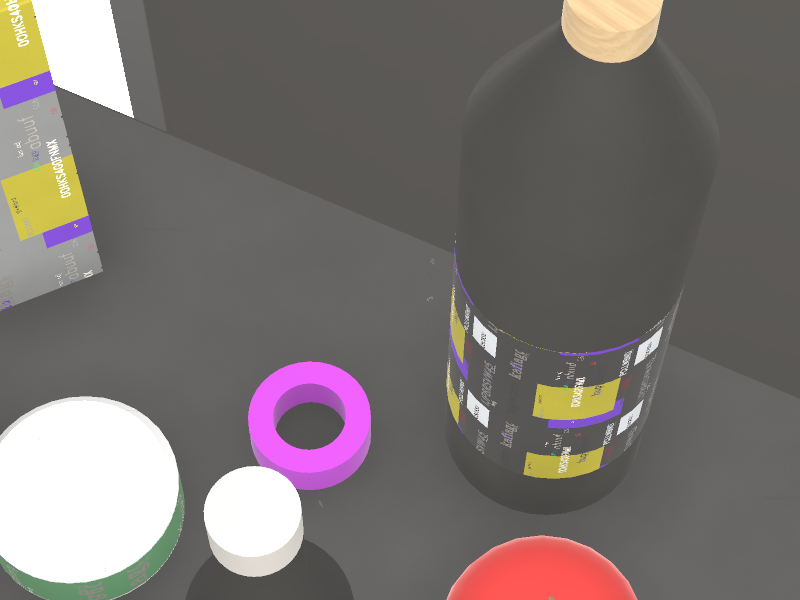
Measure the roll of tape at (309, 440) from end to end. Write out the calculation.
True size: about 5.7 cm
Endpoints: (309, 362), (309, 489)
Apparent size = 489 - 362 = 127 px
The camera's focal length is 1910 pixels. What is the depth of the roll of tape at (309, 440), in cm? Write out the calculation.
Depth = focal length * true size / apparent size = 1910 * 5.7 / 127 = 85.7 cm
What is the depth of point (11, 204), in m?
0.82
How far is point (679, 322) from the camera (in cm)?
128.2
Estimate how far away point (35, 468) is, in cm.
80.7
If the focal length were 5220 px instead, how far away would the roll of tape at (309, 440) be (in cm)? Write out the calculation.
Depth = focal length * true size / apparent size = 5220 * 5.7 / 127 = 234.3 cm
